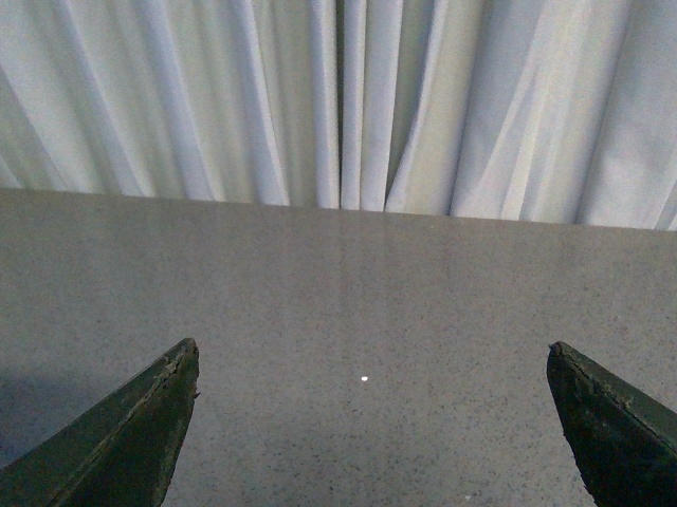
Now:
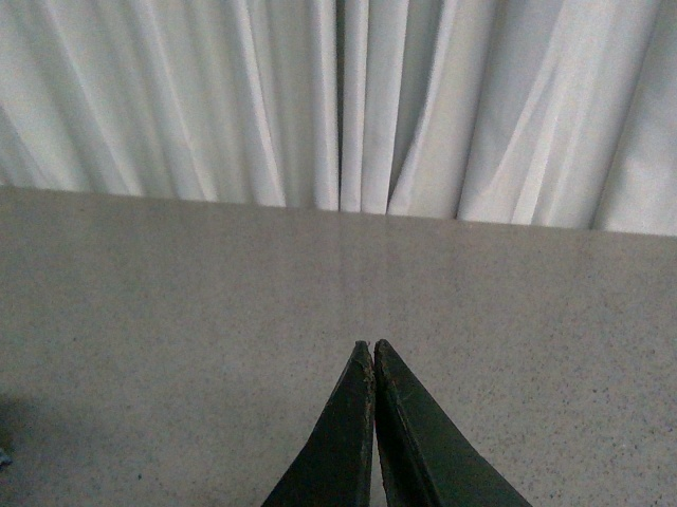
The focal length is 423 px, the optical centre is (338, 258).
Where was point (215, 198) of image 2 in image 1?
[223, 197]
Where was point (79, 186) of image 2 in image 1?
[95, 188]
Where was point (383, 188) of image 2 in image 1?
[380, 187]
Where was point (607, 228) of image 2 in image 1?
[589, 222]
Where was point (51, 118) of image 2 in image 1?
[69, 124]
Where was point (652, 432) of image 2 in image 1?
hidden
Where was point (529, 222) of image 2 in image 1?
[517, 218]
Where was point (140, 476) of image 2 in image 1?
hidden
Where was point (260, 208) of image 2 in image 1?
[266, 207]
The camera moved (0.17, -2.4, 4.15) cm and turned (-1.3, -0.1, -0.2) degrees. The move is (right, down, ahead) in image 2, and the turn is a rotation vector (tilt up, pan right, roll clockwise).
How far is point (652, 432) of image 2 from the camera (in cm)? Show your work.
Same point in image 1: hidden, so can't triangulate
Depth ≈ 32.5 cm
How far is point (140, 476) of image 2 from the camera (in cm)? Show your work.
Same point in image 1: hidden, so can't triangulate
Depth ≈ 31.0 cm
